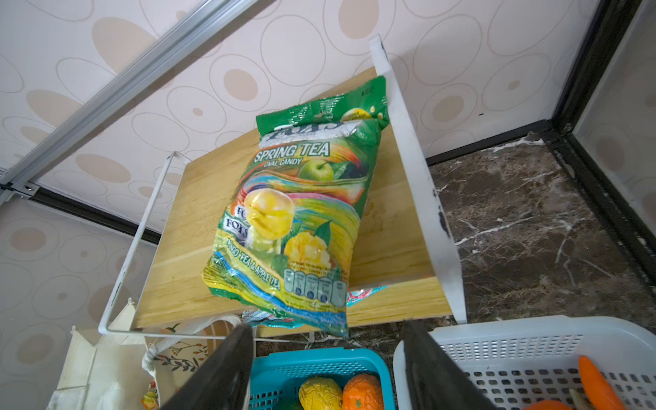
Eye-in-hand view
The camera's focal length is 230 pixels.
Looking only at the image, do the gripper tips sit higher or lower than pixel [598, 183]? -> lower
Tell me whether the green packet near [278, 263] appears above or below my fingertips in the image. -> above
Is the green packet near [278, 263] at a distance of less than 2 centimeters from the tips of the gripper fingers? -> no
